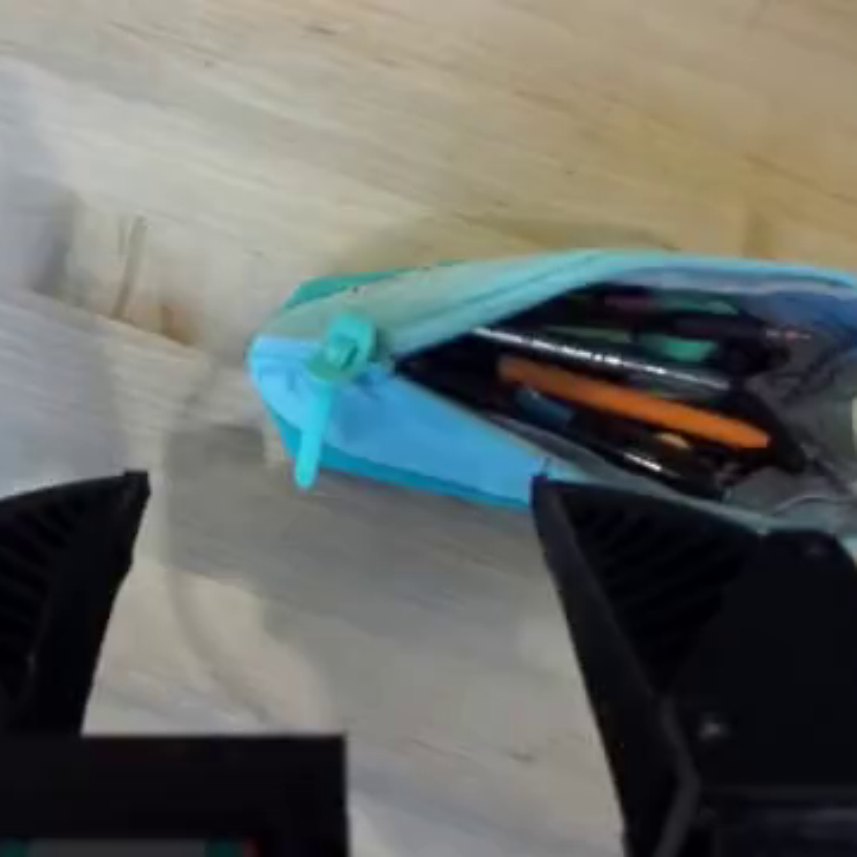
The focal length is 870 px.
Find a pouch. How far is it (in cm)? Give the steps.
Position in the image: (370, 424)
Edge pixels: (251, 347), (853, 404)
Span in pixels = √((853 - 251)² + (404 - 347)²) = 605 px
Actual span ≈ 22.6 cm
Depth = focal length × actual span / span in pixels = 870 × 22.6 / 605 = 32.5 cm
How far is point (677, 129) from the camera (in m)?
0.371
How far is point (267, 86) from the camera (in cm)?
37.3
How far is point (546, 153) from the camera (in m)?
0.372
